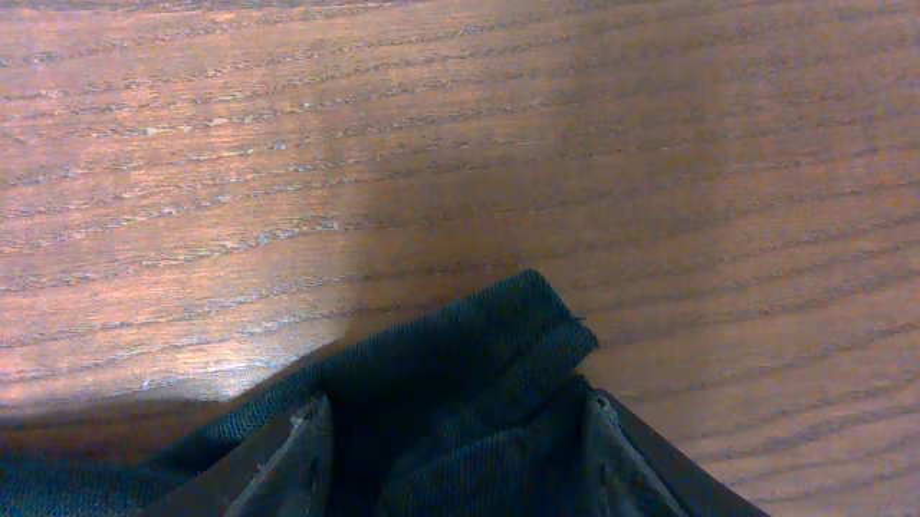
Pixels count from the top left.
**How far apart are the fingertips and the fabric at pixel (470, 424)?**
0.4 cm

